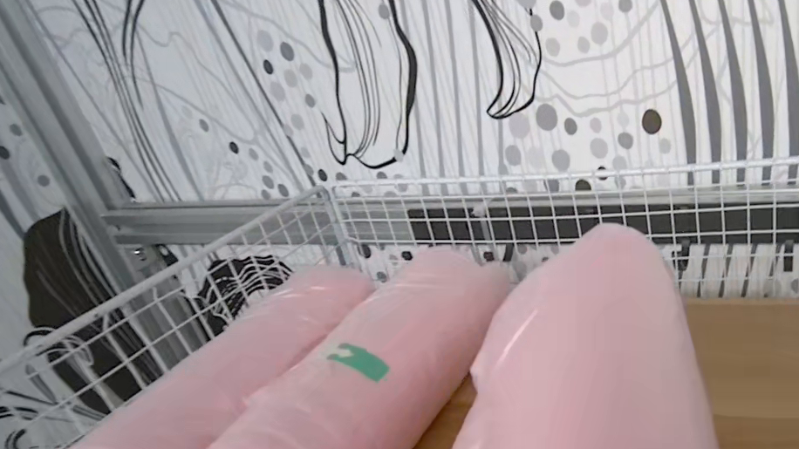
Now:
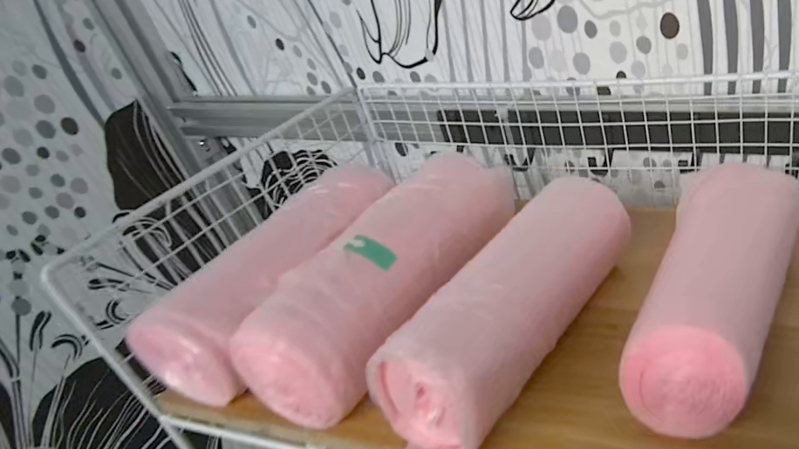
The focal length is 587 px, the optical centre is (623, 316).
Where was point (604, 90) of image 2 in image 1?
[583, 184]
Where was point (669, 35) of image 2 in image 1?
[651, 130]
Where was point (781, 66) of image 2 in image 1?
[766, 156]
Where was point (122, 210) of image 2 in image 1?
[39, 328]
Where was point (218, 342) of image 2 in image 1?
out of view
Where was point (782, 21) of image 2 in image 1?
[765, 115]
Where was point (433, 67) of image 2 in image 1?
[402, 167]
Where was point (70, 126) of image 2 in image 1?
out of view
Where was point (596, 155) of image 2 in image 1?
hidden
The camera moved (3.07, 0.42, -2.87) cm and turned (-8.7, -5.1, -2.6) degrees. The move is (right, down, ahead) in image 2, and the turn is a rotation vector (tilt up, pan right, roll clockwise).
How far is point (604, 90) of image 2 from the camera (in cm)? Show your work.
Match in image 1: (583, 184)
Lens distortion: small, but non-square pixels can throw off triangulation
Estimated depth ~ 47.4 cm
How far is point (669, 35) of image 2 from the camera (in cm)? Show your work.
Match in image 1: (651, 130)
Lens distortion: small, but non-square pixels can throw off triangulation
Estimated depth ~ 42.9 cm
